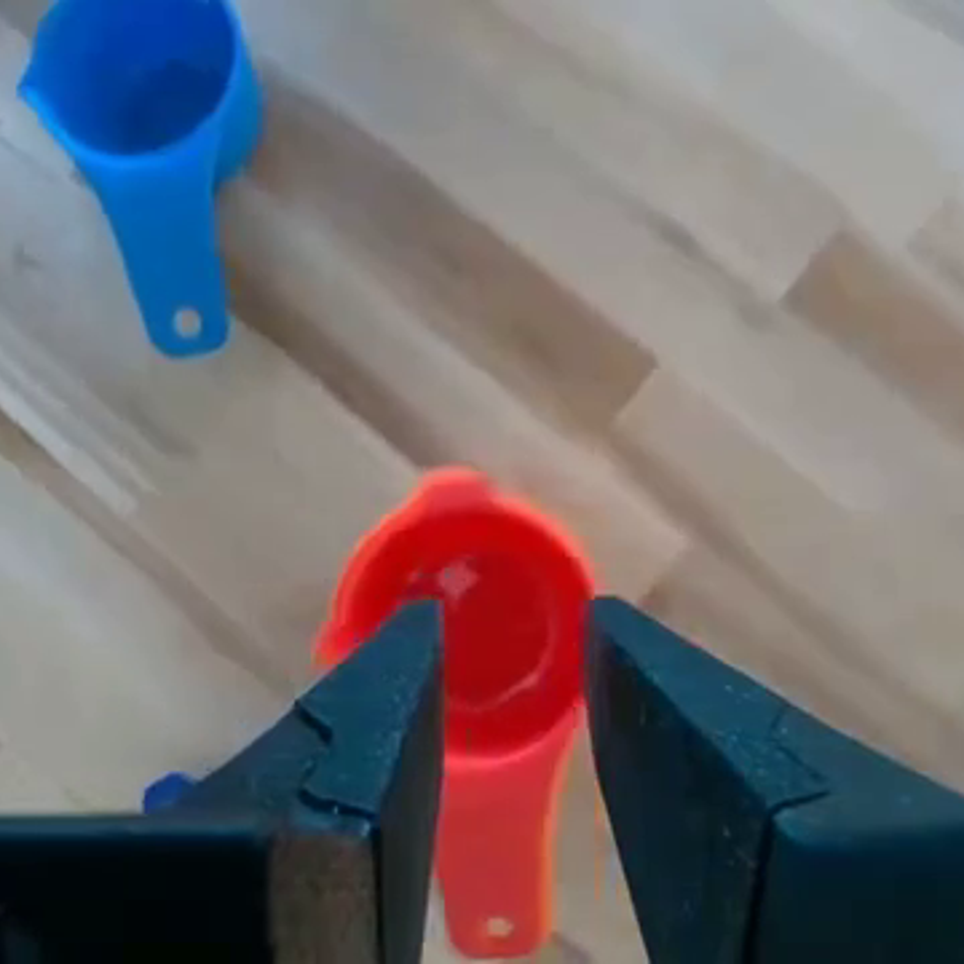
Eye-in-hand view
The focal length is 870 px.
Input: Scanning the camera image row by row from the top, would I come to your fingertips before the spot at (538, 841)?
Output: yes
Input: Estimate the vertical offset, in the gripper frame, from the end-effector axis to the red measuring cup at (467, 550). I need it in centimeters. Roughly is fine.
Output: down 6cm
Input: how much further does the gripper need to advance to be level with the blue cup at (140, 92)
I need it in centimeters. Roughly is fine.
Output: around 28cm
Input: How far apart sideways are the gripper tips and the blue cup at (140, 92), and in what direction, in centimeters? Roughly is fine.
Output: left 13cm
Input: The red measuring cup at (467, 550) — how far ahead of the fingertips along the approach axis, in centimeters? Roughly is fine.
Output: around 16cm
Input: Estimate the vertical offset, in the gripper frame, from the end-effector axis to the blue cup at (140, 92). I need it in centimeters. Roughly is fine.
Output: up 8cm
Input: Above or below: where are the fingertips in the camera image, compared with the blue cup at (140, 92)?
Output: below
